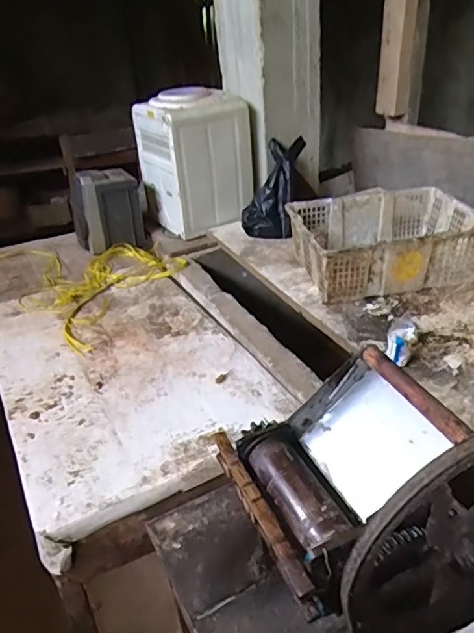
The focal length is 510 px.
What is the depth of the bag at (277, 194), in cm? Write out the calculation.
Endpoints: (276, 139), (260, 238)
True size: about 33.0 cm
Size in the image = sqrt((276 - 260)^2 + (238 - 139)^2) = 100 px
Distance = focal length * true size / size in the image = 510 * 33.0 / 100 = 168.3 cm
